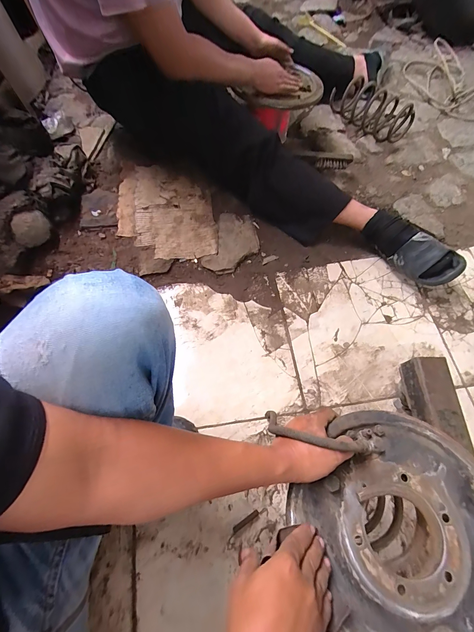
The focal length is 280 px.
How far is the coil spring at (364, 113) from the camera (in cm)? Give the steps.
Opposite edges: (333, 89), (408, 130)
Real size: about 32.2 cm
Apparent size = sqrt((408 - 333)^2 + (130 - 89)^2) = 85 px
Distance from the camera = focal length * real size / apparent size = 280 * 32.2 / 85 = 106.1 cm
